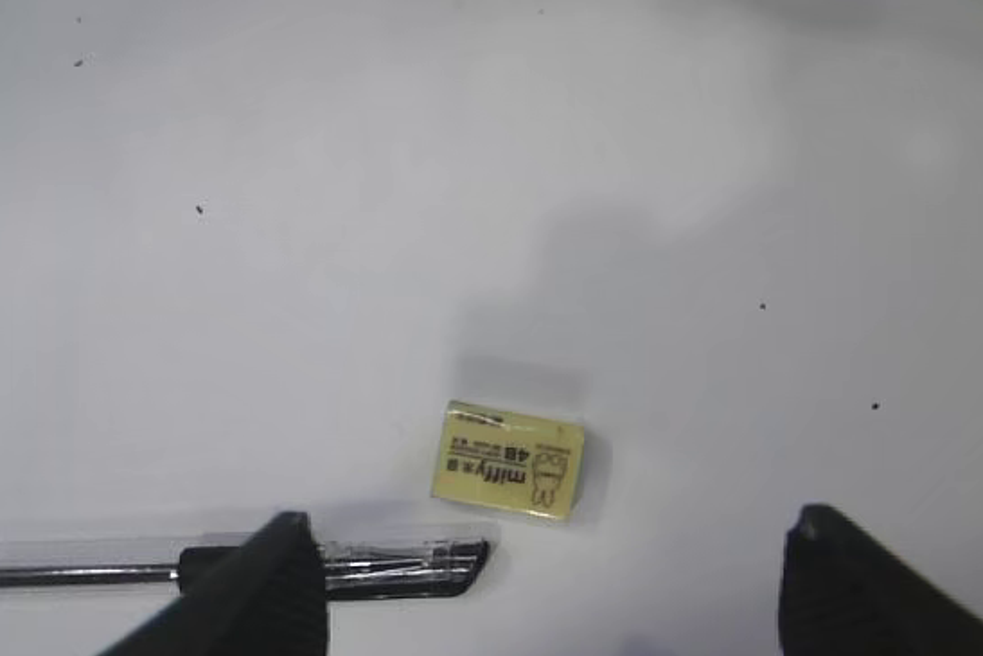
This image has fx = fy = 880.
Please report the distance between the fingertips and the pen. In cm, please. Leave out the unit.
9.1
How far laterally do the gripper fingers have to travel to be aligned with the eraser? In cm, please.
left 0.9
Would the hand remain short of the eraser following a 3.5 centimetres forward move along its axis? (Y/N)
Y
